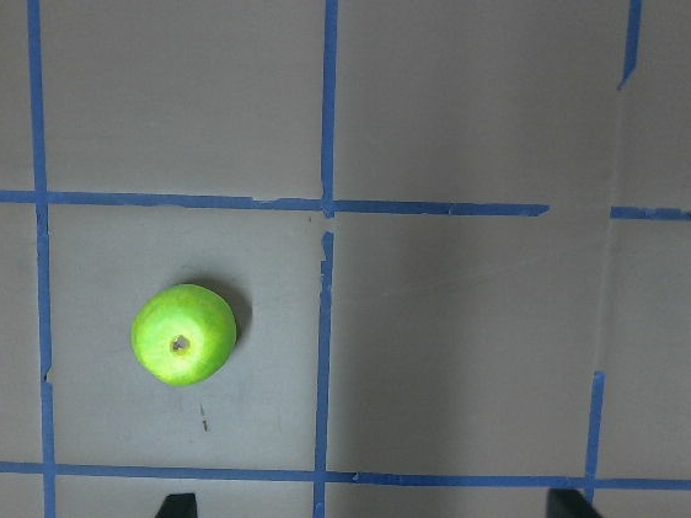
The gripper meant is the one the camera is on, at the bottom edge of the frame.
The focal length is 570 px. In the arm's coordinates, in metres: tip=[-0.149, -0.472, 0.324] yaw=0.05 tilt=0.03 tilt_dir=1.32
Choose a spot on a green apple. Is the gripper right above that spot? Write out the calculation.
Green apple: at (183, 334)
Going straight down, the gripper lands at: (338, 331)
Offset right in the image ≈ -0.116 m
Offset up in the image ≈ 0.010 m
Image right, in the arm's axes = (cos(yaw), sin(yaw)) = (cos(0.05), sin(0.05)) = (0.999, 0.050)
Image up, in the arm's axes = (-sin(yaw), cos(yaw)) = (-0.050, 0.999)
Move = offset right * image right + offset up * image up = -0.116 * (0.999, 0.050) + 0.010 * (-0.050, 0.999) = (-0.116, 0.004) m
Target = tip + move = (-0.149, -0.472) + (-0.116, 0.004) = (-0.265, -0.468) m
Distance to move = sqrt((-0.116)^2 + 0.004^2) = 0.116 m
Lined up (within 0.02 m)? 0.116 >= 0.02, so no
